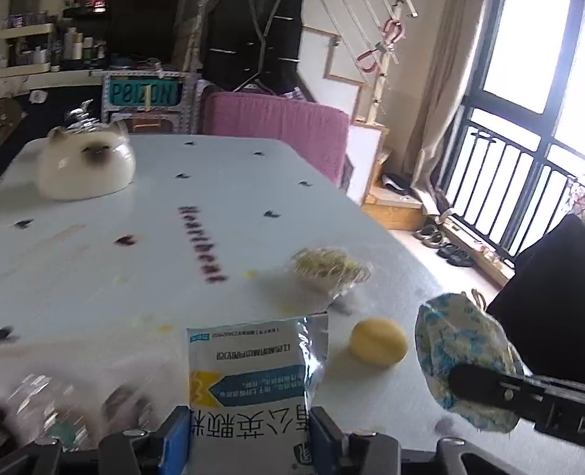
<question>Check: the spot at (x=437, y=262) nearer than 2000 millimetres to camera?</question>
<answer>nope</answer>
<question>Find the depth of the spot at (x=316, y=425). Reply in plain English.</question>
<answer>The depth is 122 millimetres.</answer>
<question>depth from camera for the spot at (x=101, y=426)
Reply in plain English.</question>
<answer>I'd estimate 240 millimetres.</answer>
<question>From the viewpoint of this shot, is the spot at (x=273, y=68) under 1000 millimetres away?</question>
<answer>nope</answer>
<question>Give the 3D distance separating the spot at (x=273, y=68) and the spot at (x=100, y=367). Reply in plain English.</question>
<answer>I get 1876 millimetres.</answer>
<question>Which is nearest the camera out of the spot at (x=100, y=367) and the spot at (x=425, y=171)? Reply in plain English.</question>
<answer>the spot at (x=100, y=367)</answer>
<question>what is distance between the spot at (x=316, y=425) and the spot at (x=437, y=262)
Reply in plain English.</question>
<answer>The distance is about 2582 millimetres.</answer>
